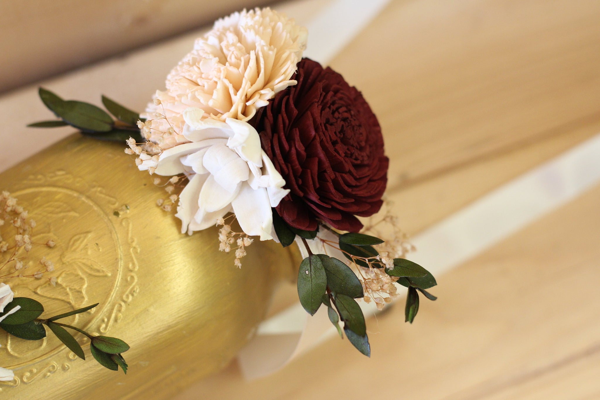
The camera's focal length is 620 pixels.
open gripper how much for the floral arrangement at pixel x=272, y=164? About 10.2 centimeters.
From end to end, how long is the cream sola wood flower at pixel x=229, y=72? I make the cream sola wood flower at pixel x=229, y=72 about 5.4 centimeters.
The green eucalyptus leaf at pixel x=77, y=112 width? Probably around 0.9 centimeters.
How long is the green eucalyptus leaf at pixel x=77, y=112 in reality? I make the green eucalyptus leaf at pixel x=77, y=112 about 2.6 centimeters.
